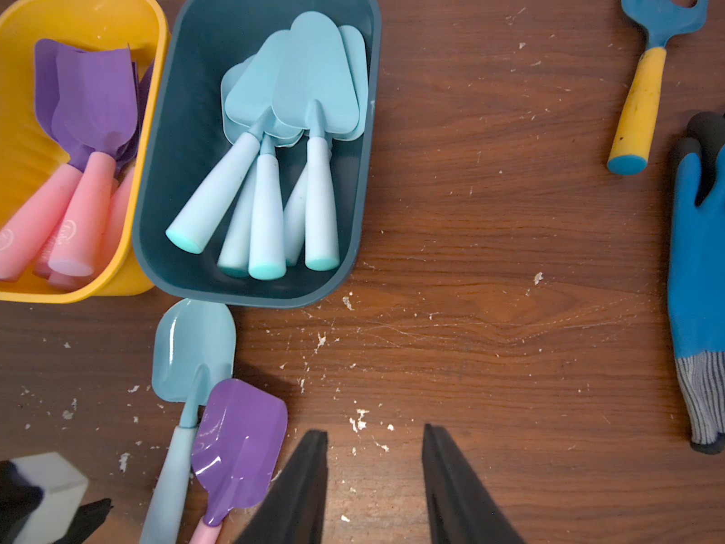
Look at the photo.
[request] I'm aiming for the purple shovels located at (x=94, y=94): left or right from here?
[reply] Left.
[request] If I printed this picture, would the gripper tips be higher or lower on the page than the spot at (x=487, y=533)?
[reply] Higher.
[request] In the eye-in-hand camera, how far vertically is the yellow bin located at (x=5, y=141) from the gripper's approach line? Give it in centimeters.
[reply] 6.4 cm up.
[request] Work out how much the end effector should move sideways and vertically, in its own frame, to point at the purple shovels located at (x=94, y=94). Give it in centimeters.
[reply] 25.2 cm to the left, 9.9 cm up.
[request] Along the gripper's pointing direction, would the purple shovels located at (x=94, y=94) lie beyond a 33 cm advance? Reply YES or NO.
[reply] NO.
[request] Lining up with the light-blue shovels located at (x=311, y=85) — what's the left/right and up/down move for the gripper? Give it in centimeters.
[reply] 5.1 cm to the left, 10.6 cm up.
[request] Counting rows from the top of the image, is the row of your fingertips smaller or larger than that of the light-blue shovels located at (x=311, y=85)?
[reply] Larger.
